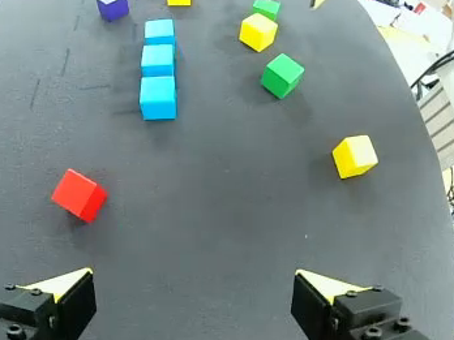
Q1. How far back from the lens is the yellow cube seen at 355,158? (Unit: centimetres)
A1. Approximately 22 centimetres.

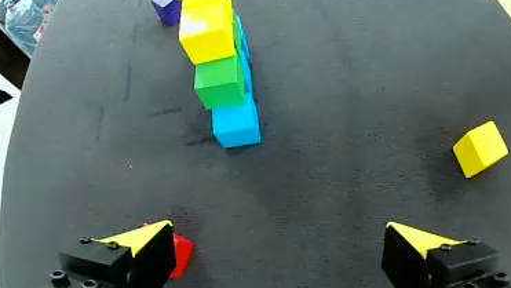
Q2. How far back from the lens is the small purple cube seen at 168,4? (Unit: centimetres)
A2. Approximately 28 centimetres.

